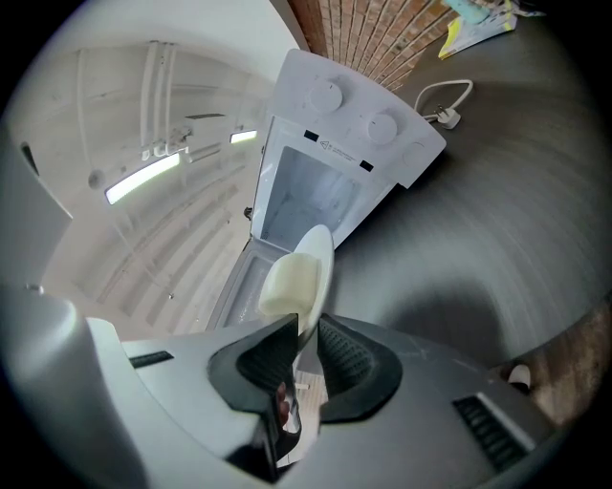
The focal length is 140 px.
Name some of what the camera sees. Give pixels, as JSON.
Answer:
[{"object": "plate", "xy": [316, 256]}]

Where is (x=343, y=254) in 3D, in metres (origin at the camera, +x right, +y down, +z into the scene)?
(0.093, 0.029, 0.370)

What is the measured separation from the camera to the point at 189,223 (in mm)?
3167

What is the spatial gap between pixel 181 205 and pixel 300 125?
3.881 m

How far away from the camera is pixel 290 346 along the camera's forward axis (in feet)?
0.308

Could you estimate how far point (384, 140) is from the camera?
14.8cm

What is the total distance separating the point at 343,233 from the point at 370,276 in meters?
0.140

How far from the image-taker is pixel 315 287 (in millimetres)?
117

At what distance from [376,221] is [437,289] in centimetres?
19.6

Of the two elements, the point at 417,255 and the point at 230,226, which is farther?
the point at 230,226

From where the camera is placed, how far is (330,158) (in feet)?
0.732

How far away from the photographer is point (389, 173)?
19.3 centimetres

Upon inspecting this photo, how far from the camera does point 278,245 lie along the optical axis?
43.9 centimetres

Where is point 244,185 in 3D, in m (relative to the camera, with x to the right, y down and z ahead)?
(-2.327, -2.114, 4.812)

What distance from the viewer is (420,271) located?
0.495 ft

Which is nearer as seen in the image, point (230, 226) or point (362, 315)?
point (362, 315)

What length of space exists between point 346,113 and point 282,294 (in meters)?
0.222

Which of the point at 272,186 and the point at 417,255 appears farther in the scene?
the point at 272,186
